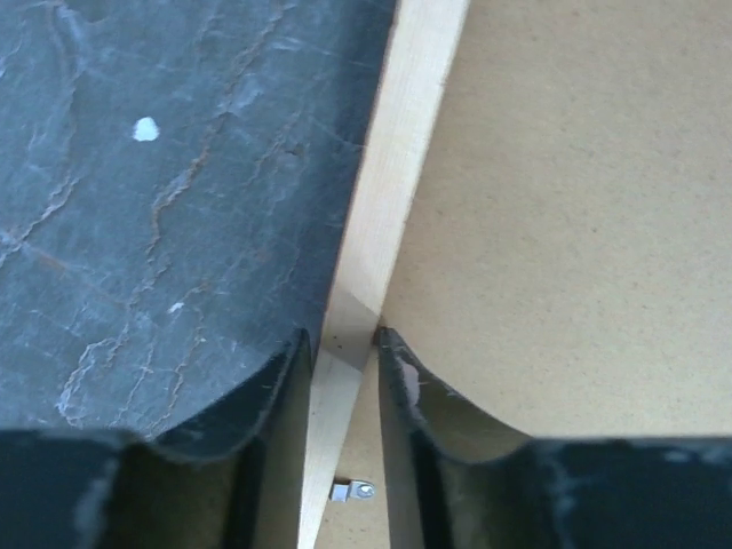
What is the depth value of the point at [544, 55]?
12.8 cm
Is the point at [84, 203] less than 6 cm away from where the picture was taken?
no
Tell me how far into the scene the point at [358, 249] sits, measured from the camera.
12.8 cm
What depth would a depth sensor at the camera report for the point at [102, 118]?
13.3 cm
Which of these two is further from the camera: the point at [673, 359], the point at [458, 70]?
the point at [673, 359]
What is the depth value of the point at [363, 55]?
12.9 cm
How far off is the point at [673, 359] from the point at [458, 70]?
11.5 cm
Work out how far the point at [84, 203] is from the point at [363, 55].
9.1 cm
